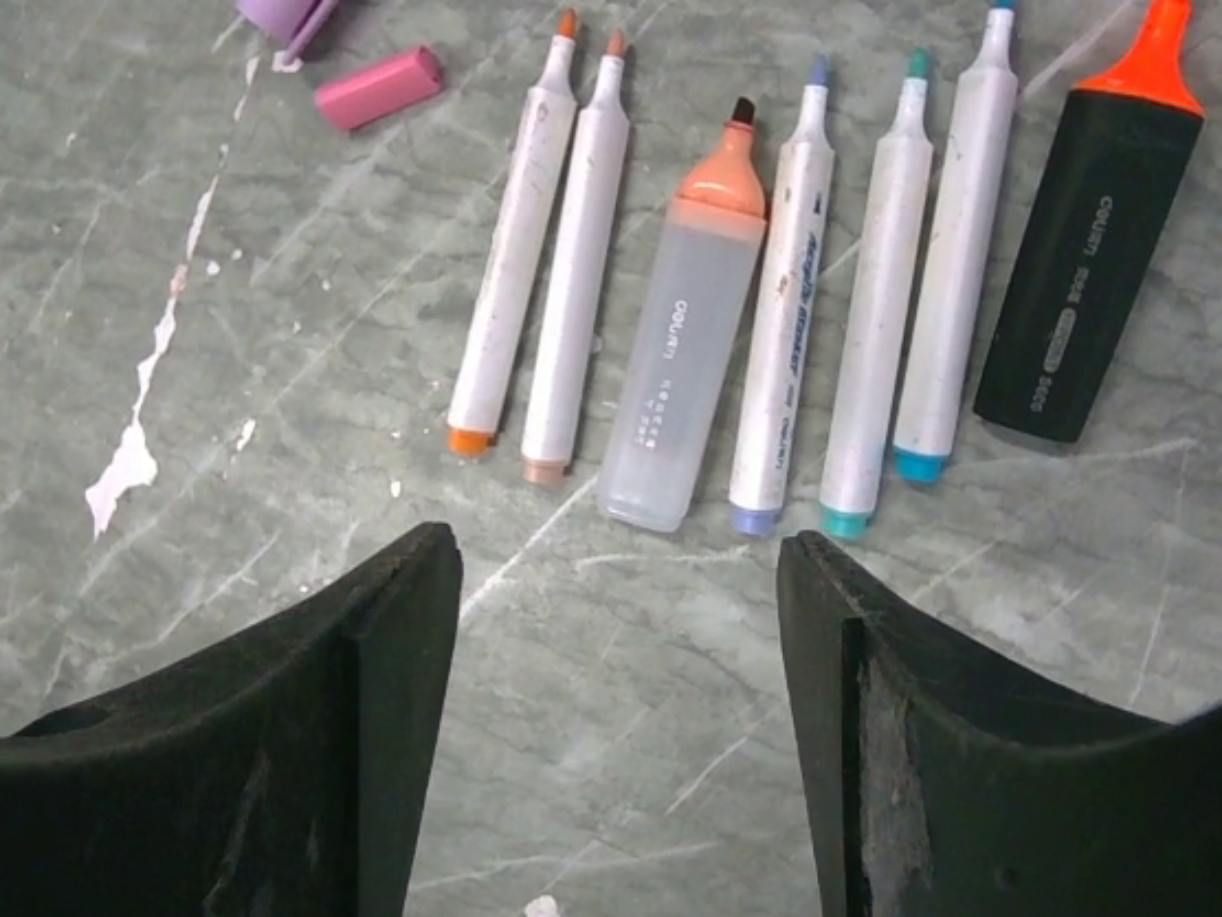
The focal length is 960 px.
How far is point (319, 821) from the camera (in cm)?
9.0
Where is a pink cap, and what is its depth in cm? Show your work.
Location: (394, 82)
Endpoints: (322, 113), (438, 65)
Apparent size = sqrt((438 - 322)^2 + (113 - 65)^2) = 126 px
Actual size: about 3.3 cm
Depth = focal length * actual size / apparent size = 960 * 3.3 / 126 = 25.1 cm
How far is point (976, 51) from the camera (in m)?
0.215
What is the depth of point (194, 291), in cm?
26.9
